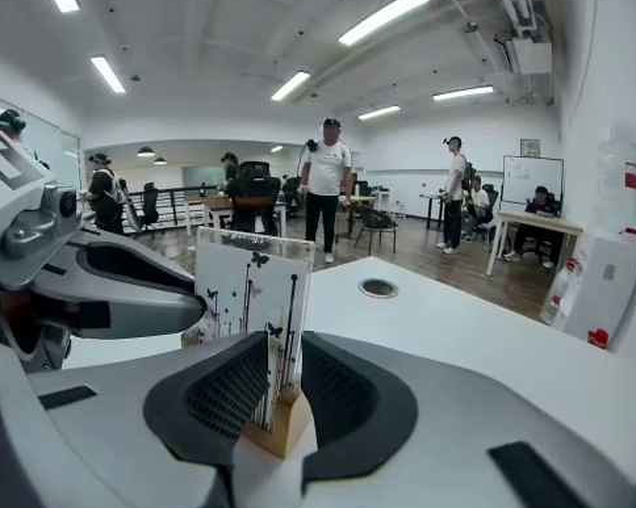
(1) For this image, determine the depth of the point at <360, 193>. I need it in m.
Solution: Depth: 3.454 metres.
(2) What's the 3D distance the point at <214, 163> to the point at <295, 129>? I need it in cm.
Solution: The distance is about 348.6 centimetres.
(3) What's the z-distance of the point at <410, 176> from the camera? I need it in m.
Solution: I'd estimate 4.865 metres.
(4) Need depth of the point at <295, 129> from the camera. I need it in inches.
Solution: 171.6 inches.
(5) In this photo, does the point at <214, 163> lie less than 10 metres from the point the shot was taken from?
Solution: yes
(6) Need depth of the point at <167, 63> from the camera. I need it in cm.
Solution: Somewhere near 205.4 centimetres.
